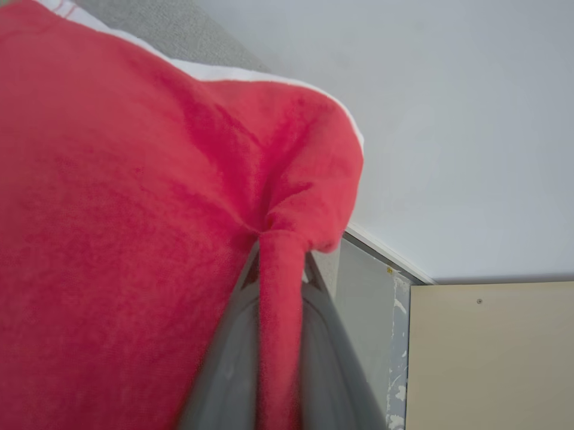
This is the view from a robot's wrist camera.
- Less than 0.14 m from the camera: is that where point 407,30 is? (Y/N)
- N
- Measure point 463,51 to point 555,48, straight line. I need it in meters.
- Around 0.084 m.
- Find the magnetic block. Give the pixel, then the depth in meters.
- I can't see the magnetic block here.
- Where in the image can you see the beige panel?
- 535,353
